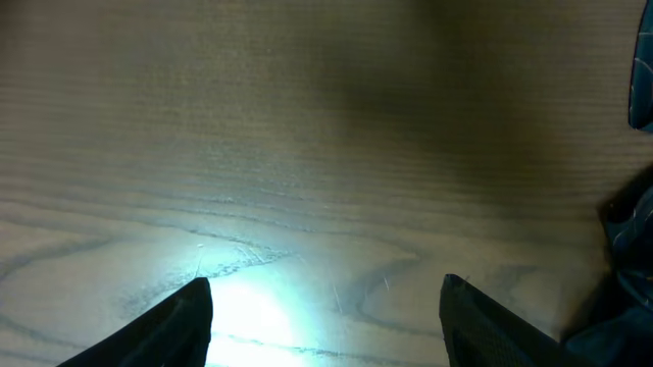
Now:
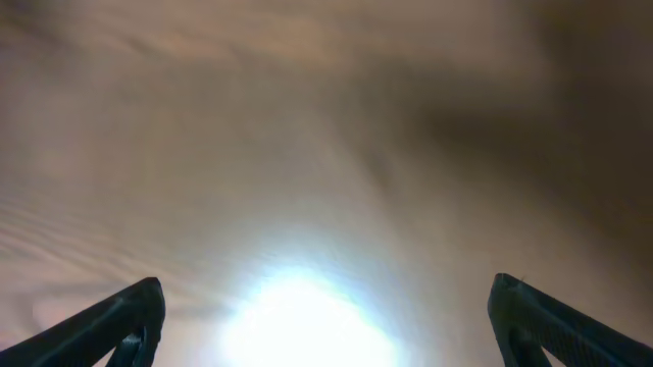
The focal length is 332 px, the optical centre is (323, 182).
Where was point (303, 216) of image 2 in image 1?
[191, 125]
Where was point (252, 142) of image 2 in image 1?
[121, 47]
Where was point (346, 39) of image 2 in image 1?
out of view
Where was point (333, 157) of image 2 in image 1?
[216, 59]
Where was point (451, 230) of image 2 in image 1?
[340, 124]
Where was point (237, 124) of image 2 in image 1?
[99, 27]
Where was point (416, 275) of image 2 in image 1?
[311, 171]
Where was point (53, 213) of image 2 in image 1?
out of view
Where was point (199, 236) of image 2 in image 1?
[69, 160]
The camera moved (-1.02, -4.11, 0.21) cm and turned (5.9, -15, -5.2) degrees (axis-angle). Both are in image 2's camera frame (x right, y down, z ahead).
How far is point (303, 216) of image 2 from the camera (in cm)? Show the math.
In image 1: (191, 125)
Lens distortion: small
Without the rotation = (191, 125) rotated by (-5.9, 15, 5.2) degrees = (289, 155)
Disparity in y = 155 - 216 = -61 px
Pixels from centre = 155 - 182 = -27 px
Depth = (focal length · move down - pixels from centre · move ahead) / disparity = (332 · (-4.11) - (-27) · 0.21) / (-61) = (-1364.52 - (-5.67)) / (-61) = -1358.85 / (-61) = 22.3 cm
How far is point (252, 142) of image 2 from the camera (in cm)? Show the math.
In image 1: (121, 47)
Lens distortion: small
Without the rotation = (121, 47) rotated by (-5.9, 15, 5.2) degrees = (240, 86)
Disparity in y = 86 - 142 = -56 px
Pixels from centre = 86 - 182 = -96 px
Depth = (focal length · move down - pixels from centre · move ahead) / disparity = (332 · (-4.11) - (-96) · 0.21) / (-56) = (-1364.52 - (-20.16)) / (-56) = -1344.36 / (-56) = 24.0 cm
